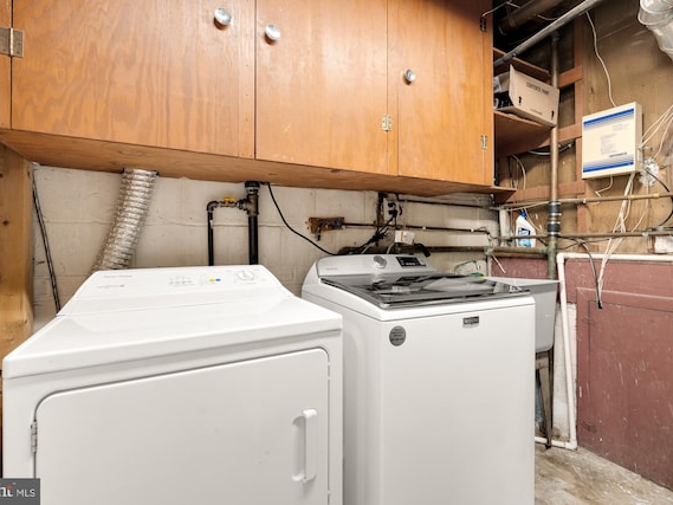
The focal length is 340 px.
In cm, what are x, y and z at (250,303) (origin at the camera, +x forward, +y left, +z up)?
(123, 32, -19)

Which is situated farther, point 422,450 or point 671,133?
point 671,133

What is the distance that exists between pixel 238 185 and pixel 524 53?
238cm

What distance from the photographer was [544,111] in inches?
84.4

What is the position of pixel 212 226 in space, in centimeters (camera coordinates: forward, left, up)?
(166, 61, 13)

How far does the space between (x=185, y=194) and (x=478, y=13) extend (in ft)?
5.93

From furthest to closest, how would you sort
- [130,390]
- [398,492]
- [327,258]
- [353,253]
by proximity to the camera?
[353,253] → [327,258] → [398,492] → [130,390]

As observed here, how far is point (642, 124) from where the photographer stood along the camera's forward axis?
1918 mm

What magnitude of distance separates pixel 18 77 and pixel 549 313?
2595 millimetres

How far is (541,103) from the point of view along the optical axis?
2127 millimetres

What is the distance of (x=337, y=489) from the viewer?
1.04 meters

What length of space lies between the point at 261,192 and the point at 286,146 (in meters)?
0.56

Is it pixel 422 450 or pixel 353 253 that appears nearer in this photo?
pixel 422 450

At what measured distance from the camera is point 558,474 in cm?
184

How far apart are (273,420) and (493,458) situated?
99 centimetres

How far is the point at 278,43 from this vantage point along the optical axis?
126 centimetres

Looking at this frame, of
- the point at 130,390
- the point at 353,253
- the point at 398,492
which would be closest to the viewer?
the point at 130,390

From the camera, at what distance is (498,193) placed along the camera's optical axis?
2.55m

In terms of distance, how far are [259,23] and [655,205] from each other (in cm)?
224

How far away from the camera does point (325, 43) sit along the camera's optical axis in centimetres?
136

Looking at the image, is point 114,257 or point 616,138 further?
point 616,138

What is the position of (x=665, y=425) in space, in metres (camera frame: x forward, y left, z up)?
(1.70, -1.66, -0.87)

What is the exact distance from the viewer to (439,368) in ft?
4.05
